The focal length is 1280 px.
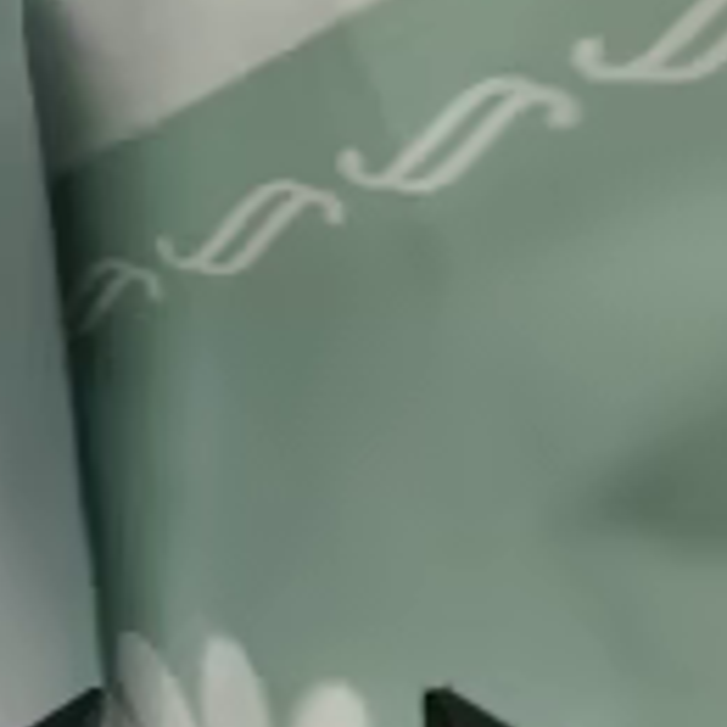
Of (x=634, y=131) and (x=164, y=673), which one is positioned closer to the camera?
(x=634, y=131)

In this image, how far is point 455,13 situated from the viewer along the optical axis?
163 mm

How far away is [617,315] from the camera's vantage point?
0.527 feet

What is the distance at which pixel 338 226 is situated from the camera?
0.181 m

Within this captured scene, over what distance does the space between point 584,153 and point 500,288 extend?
2.0cm

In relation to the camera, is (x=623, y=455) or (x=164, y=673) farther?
(x=164, y=673)

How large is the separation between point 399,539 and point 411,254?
0.141 feet

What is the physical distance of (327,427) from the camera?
192mm

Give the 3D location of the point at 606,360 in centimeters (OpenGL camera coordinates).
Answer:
(3.0, 0.0, -16.3)

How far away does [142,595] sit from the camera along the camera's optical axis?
8.91 inches

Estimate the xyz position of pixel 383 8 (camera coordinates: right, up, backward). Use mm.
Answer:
(2, 45, -168)

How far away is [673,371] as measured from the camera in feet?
0.519

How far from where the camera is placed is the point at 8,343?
0.706 feet

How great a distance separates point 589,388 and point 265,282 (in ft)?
0.173

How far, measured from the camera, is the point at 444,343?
17.6 centimetres

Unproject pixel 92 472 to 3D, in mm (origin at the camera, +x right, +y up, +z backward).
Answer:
(-48, -19, -225)

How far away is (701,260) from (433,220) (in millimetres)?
36

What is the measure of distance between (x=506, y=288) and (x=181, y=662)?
0.100 m

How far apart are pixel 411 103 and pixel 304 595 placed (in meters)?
0.080

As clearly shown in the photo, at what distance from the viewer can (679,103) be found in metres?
0.151

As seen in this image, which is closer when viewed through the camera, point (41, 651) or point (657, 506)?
point (657, 506)
